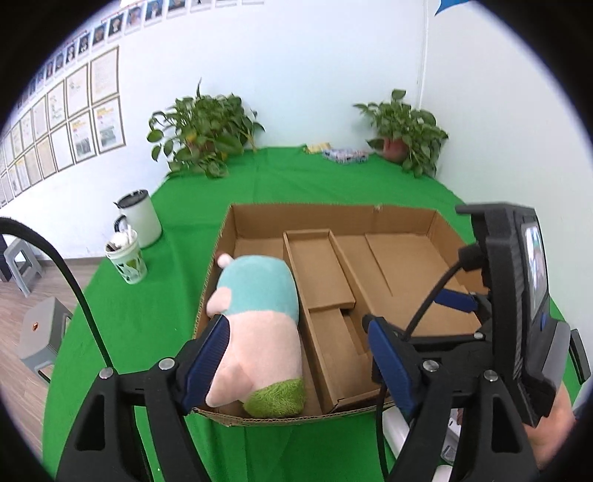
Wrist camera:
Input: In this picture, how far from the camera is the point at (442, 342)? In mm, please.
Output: 121 mm.
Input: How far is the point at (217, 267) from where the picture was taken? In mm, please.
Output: 277 mm.
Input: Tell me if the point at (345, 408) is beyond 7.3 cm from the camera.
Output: Yes.
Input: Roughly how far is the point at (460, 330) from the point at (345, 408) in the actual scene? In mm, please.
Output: 247 mm.
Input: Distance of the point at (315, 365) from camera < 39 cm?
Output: Yes.
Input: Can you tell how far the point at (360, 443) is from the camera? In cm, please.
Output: 18.0 cm.
